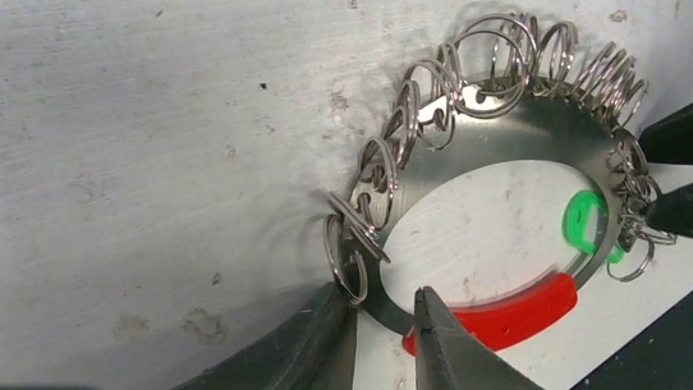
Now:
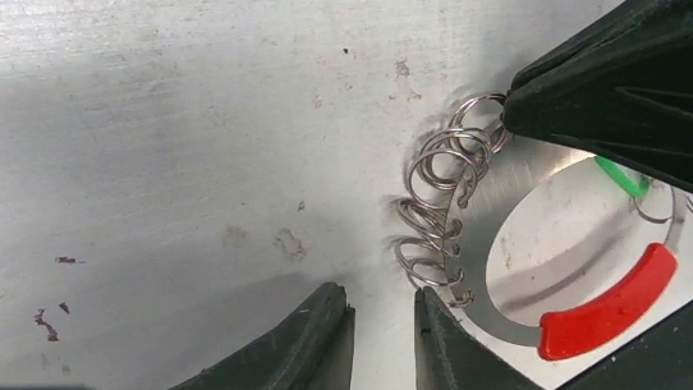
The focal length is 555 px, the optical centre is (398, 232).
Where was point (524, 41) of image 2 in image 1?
[488, 53]
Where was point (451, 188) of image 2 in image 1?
moved
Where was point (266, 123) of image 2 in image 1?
[162, 186]
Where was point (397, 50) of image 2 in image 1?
[330, 79]
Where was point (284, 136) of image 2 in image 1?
[188, 198]
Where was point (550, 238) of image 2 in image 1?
[519, 270]
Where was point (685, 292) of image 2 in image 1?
[662, 302]
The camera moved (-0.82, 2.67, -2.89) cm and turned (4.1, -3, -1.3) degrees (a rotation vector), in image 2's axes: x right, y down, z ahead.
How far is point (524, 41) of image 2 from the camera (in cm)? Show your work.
Same point in image 1: (488, 53)
Lens distortion: small
Without the rotation = (488, 53) rotated by (-4.1, 3, 1.3) degrees = (520, 97)
Disparity in y = 97 - 41 = 56 px
Pixels from centre = 97 - 232 = -135 px
Depth = (focal length · move down - pixels from centre · move ahead) / disparity = (555 · 2.67 - (-135) · (-2.89)) / 56 = (1481.85 - 390.15) / 56 = 1091.7 / 56 = 19.5 cm
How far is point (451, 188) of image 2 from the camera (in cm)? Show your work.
Same point in image 1: it moved, so can't triangulate
Estimated depth ≈ 18.9 cm
